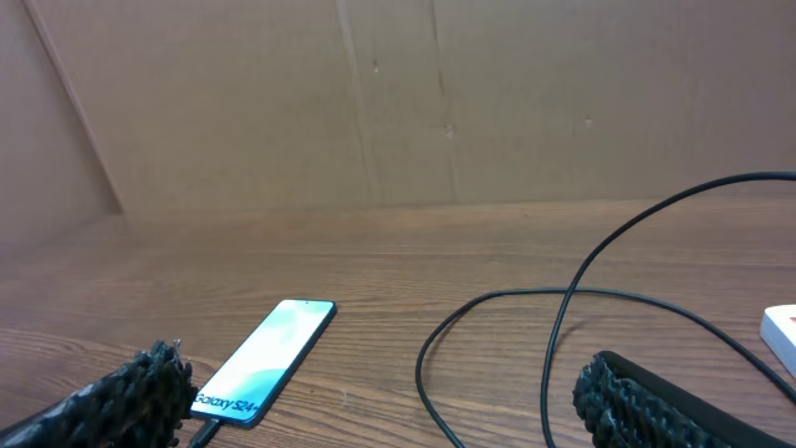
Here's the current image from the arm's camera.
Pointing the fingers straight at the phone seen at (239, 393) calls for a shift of 135mm to the left and 208mm down.
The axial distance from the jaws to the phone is 182mm.
